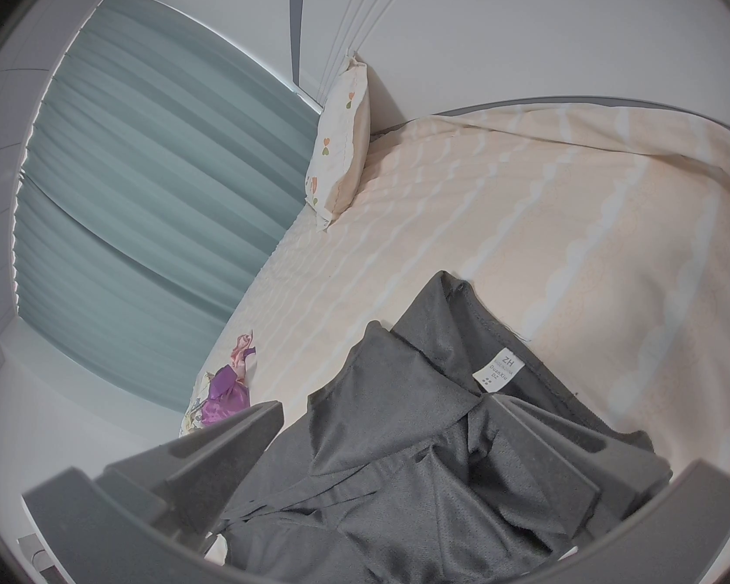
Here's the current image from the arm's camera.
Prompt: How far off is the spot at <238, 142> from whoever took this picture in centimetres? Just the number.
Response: 113.6

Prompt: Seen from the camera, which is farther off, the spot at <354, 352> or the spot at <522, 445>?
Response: spot at <354, 352>

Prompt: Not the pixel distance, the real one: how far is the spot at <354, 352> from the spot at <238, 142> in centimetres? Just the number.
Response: 154.2

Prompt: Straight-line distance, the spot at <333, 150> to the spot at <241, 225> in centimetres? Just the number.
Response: 116.9

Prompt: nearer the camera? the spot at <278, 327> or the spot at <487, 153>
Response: spot at <487, 153>

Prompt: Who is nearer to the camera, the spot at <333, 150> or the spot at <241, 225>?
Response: spot at <333, 150>

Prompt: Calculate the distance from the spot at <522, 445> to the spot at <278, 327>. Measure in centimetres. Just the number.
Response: 52.5

